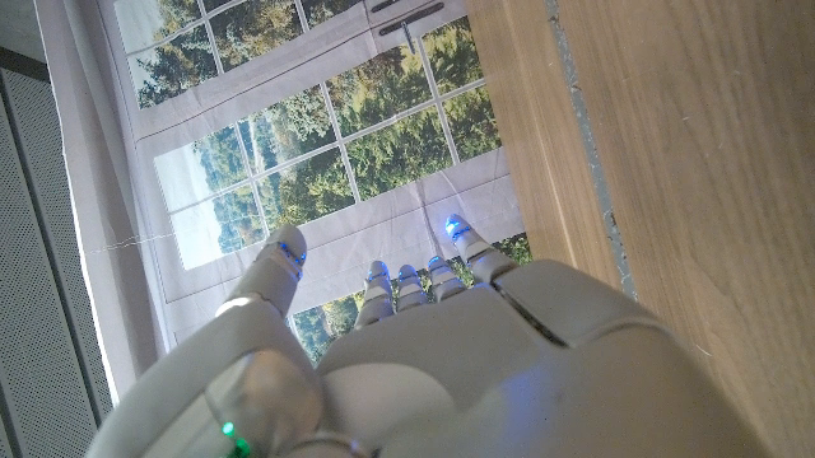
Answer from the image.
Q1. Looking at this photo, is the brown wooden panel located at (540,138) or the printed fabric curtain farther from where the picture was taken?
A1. the printed fabric curtain

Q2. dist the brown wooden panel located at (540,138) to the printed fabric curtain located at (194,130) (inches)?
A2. 25.8 inches

